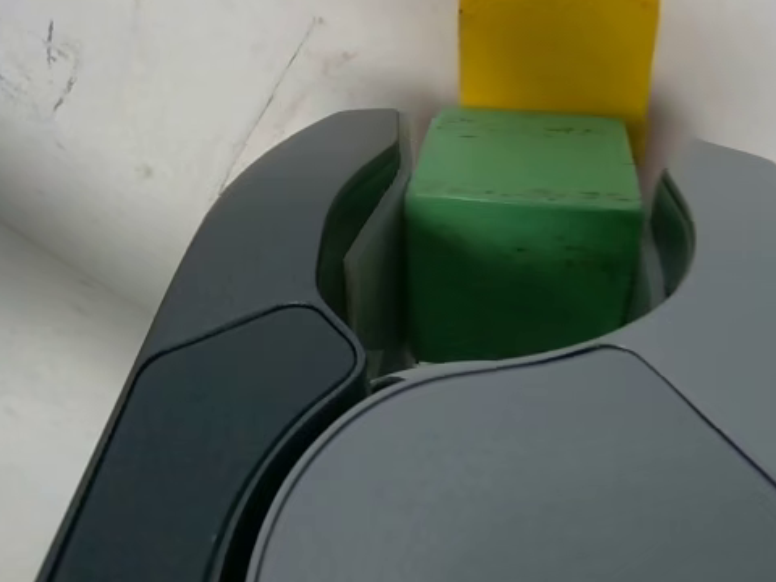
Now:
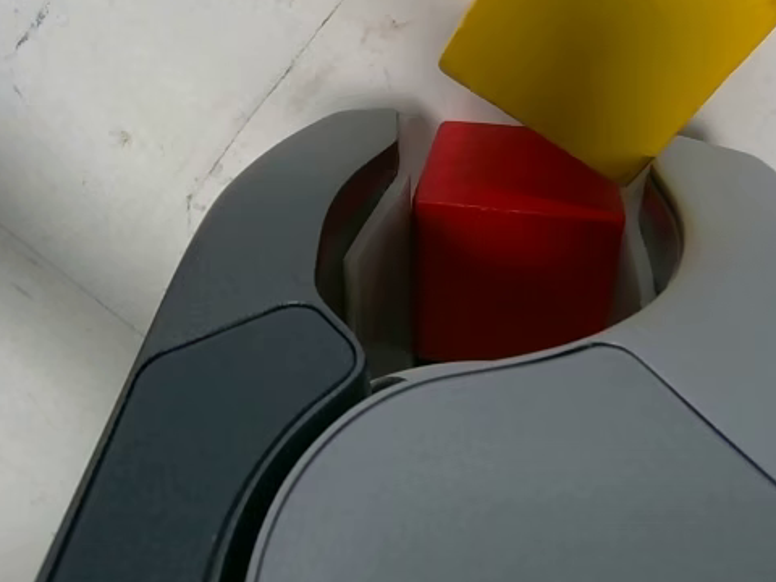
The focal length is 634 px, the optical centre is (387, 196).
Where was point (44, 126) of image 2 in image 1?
[83, 170]
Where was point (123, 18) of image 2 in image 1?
[135, 76]
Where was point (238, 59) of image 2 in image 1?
[230, 97]
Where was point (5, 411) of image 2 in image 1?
[77, 417]
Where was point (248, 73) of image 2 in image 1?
[239, 107]
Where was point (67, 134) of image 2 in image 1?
[102, 175]
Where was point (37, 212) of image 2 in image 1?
[85, 241]
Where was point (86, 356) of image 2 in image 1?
hidden
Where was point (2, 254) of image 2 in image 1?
[60, 281]
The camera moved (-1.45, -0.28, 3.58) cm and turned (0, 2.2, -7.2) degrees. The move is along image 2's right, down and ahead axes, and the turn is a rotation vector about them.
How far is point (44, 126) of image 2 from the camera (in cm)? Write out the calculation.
Same point in image 1: (83, 170)
Lens distortion: small
With the camera's turn undone = (83, 170) rotated by (0, -2.2, 7.2) degrees = (58, 129)
Disparity in x = 58 - 44 = 14 px
Pixels from centre = 58 - 387 = -329 px
Depth = (focal length * move right - pixels from centre * move ahead) / disparity = (634 * (-1.45) - (-329) * 3.58) / 14 = (-919.3 - (-1177.82)) / 14 = 258.52 / 14 = 18.5 cm
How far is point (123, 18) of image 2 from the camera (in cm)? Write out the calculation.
Same point in image 1: (135, 76)
Lens distortion: small
With the camera's turn undone = (135, 76) rotated by (0, -2.2, 7.2) degrees = (124, 41)
Disparity in y = 41 - 18 = 23 px
Pixels from centre = 41 - 196 = -155 px
Depth = (focal length * move down - pixels from centre * move ahead) / disparity = (634 * (-0.28) - (-155) * 3.58) / 23 = (-177.52 - (-554.9)) / 23 = 377.38 / 23 = 16.4 cm
